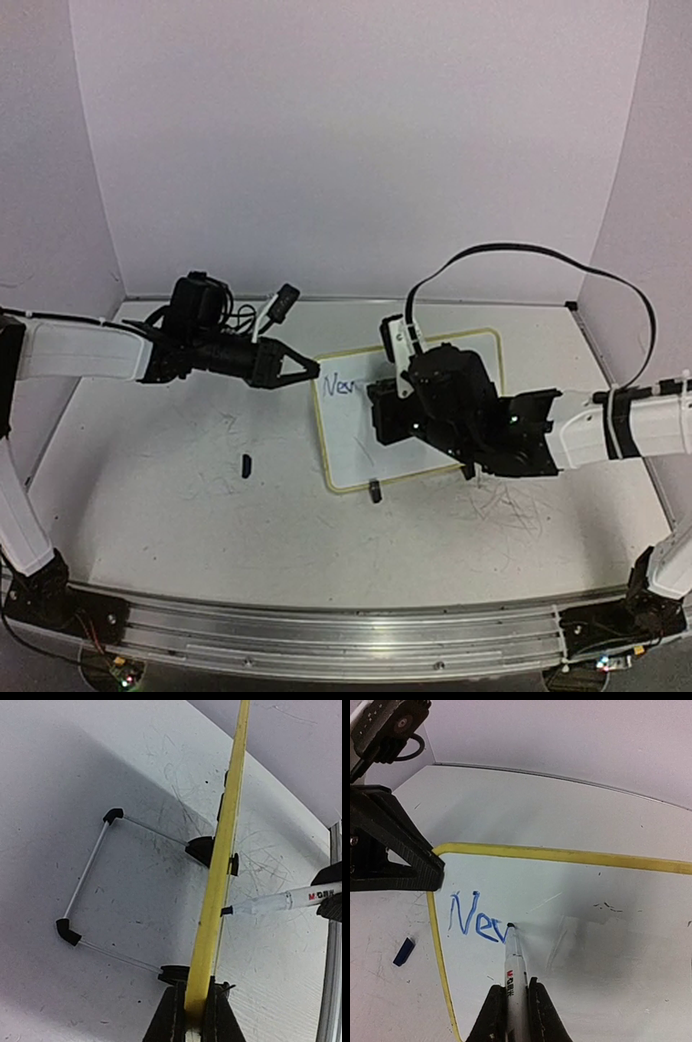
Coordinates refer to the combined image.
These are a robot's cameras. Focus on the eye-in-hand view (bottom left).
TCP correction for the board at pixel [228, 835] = 1.1 centimeters right, 4.0 centimeters up.
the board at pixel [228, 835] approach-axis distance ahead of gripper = 3.9 centimeters.
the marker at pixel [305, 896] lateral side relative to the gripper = Right.
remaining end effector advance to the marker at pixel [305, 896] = 5.8 centimeters.
